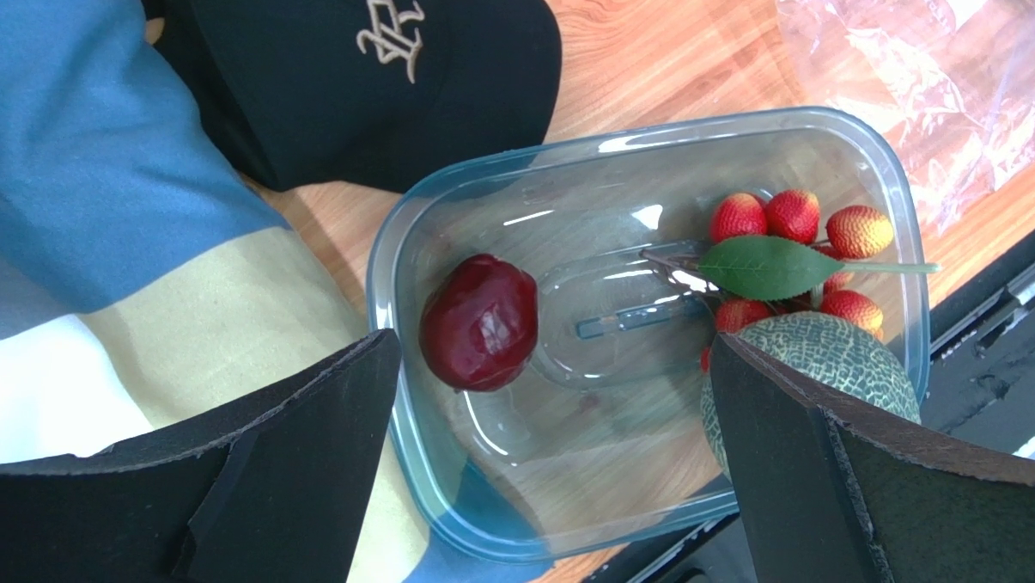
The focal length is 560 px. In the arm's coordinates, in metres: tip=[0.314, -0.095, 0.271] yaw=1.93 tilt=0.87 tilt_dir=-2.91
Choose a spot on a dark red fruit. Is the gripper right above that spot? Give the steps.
Dark red fruit: at (480, 322)
Going straight down, the gripper lands at: (506, 303)
Offset right in the picture ≈ -0.016 m
Offset up in the picture ≈ -0.011 m
Picture right, in the arm's axes = (cos(yaw), sin(yaw)) = (cos(1.93), sin(1.93)) = (-0.352, 0.936)
Picture up, in the arm's axes = (-sin(yaw), cos(yaw)) = (-0.936, -0.352)
Move = offset right × picture right + offset up × picture up = -0.016 × (-0.352, 0.936) + (-0.011) × (-0.936, -0.352) = (0.016, -0.011) m
Goal = tip + move = (0.314, -0.095) + (0.016, -0.011) = (0.330, -0.106) m
Distance to move = √(0.016² + (-0.011)²) = 0.019 m
Lined up (within 0.02 m)? 0.019 < 0.02, so yes
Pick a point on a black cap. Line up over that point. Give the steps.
Black cap: at (362, 67)
Going straight down, the gripper lands at: (506, 303)
Offset right in the picture ≈ -0.084 m
Offset up in the picture ≈ 0.133 m
Picture right, in the arm's axes = (cos(yaw), sin(yaw)) = (cos(1.93), sin(1.93)) = (-0.352, 0.936)
Picture up, in the arm's axes = (-sin(yaw), cos(yaw)) = (-0.936, -0.352)
Move = offset right × picture right + offset up × picture up = -0.084 × (-0.352, 0.936) + 0.133 × (-0.936, -0.352) = (-0.095, -0.125) m
Goal = tip + move = (0.314, -0.095) + (-0.095, -0.125) = (0.219, -0.220) m
Distance to move = √((-0.095)² + (-0.125)²) = 0.157 m
Lined up before moving (within 0.02 m)? 0.157 ≥ 0.02, so no
